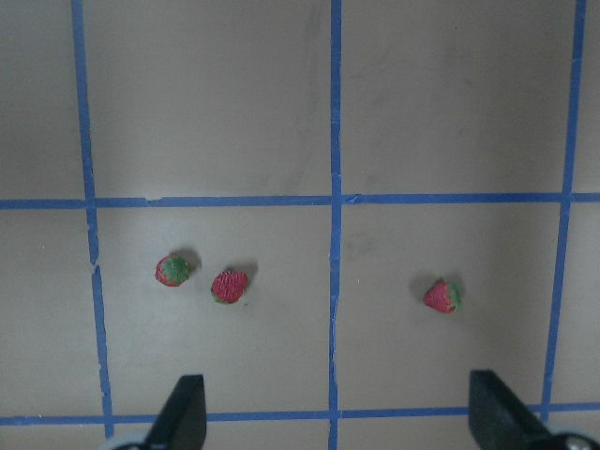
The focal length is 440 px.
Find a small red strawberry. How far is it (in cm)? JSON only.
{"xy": [442, 297], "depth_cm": 43.6}
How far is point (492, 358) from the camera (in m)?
0.476
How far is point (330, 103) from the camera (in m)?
0.423
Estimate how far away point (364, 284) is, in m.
0.456
